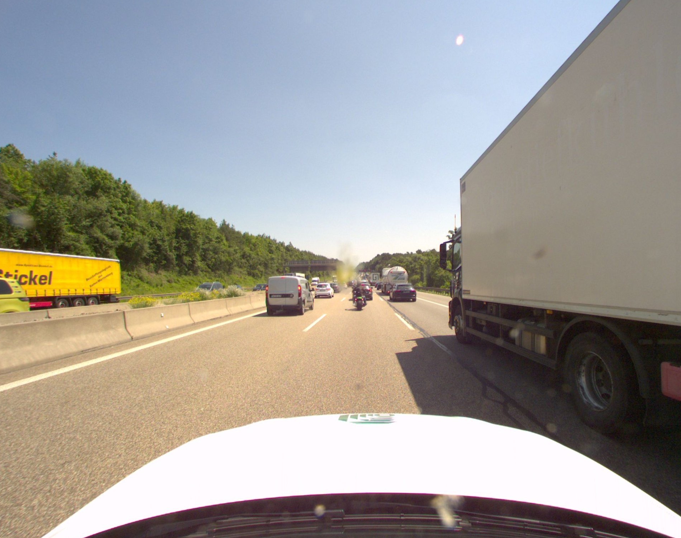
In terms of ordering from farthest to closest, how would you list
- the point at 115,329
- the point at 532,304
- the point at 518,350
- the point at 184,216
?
the point at 184,216, the point at 115,329, the point at 518,350, the point at 532,304

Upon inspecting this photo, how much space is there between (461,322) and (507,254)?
316 cm

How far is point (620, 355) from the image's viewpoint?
9.74 feet

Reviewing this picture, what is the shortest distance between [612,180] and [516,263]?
2.09m

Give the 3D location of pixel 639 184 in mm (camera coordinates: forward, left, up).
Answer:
(2709, -2451, 680)

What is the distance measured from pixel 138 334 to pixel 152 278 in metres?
53.3

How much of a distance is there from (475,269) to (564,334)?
2969 mm

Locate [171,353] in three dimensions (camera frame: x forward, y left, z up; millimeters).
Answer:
(7972, 3763, -1891)

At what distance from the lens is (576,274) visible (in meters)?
3.52

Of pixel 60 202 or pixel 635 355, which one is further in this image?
pixel 60 202

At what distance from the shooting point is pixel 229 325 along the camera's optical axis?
518 inches

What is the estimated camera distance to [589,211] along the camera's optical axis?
335cm

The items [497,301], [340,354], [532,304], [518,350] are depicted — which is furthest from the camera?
[340,354]

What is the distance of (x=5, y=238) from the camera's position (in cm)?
3640

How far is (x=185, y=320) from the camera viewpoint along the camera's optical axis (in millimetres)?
12909

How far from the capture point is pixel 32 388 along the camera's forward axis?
5523 mm

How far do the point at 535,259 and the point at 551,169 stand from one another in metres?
1.12

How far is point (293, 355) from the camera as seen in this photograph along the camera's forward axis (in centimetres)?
723

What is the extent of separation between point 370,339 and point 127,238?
5415cm

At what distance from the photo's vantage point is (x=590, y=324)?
350cm

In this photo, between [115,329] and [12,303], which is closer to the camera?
[115,329]

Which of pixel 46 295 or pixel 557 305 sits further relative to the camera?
pixel 46 295

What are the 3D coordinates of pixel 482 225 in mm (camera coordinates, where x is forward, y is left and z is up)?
(6533, -2740, 805)
